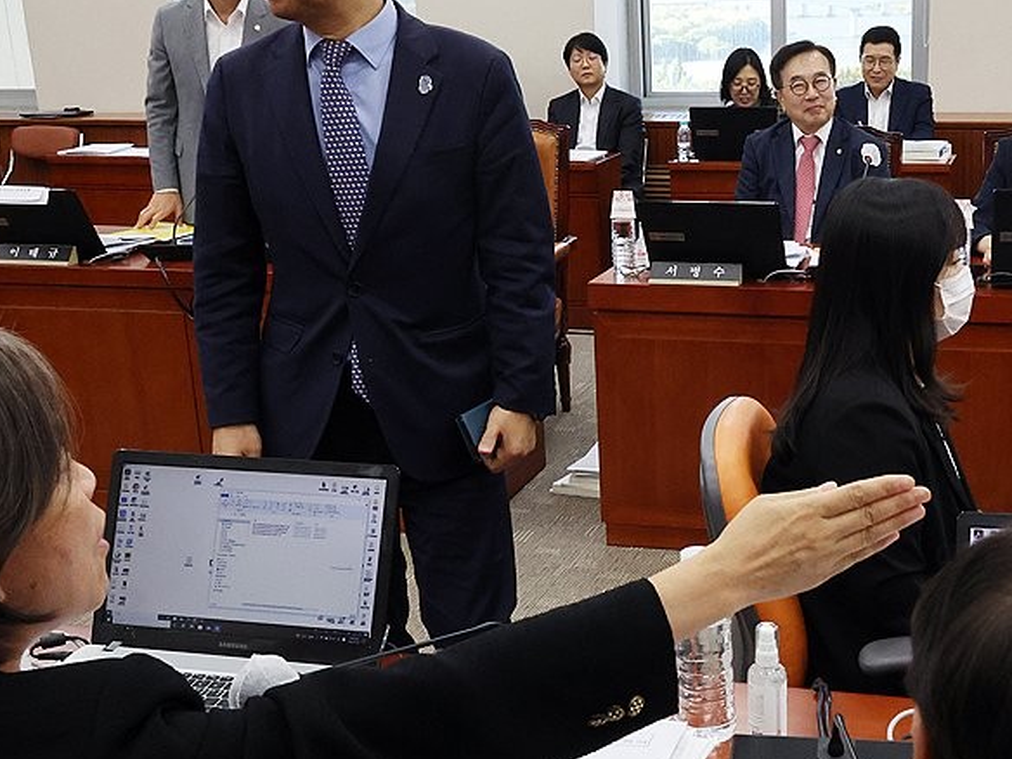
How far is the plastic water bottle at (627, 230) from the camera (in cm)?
402.7
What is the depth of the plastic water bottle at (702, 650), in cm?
157.4
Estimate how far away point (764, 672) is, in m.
1.618
